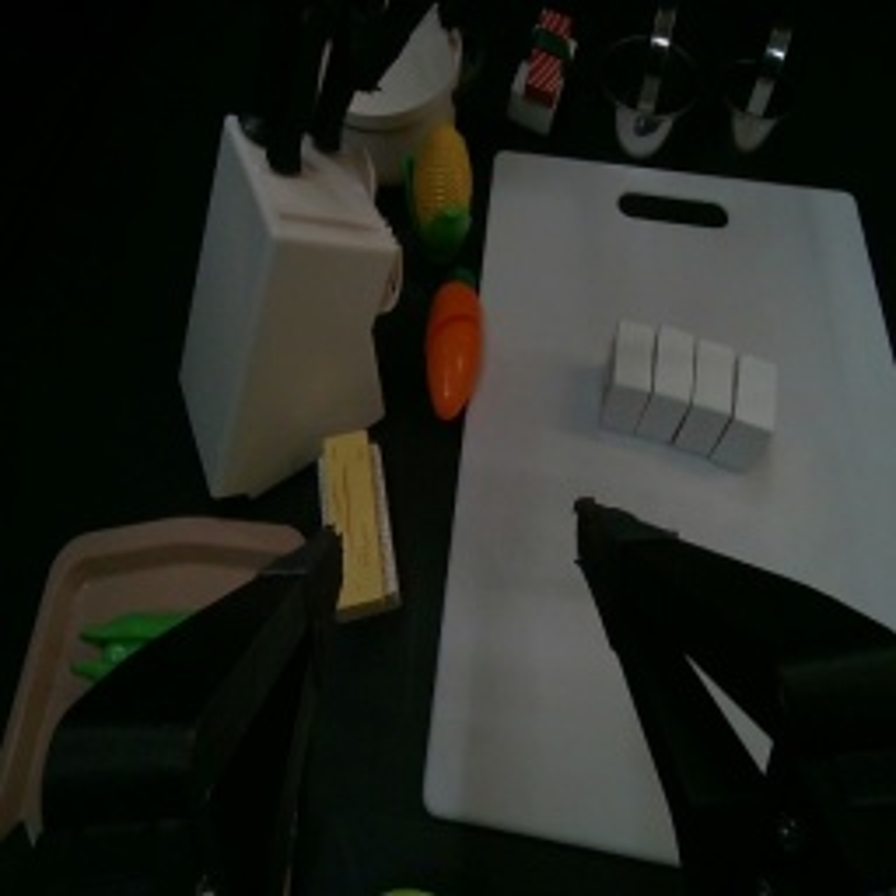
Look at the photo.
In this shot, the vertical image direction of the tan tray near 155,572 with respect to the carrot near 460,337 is down.
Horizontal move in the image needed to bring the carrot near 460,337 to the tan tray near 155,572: left.
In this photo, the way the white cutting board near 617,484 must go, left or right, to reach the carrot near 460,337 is left.
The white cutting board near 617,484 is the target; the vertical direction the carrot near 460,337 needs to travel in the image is down.
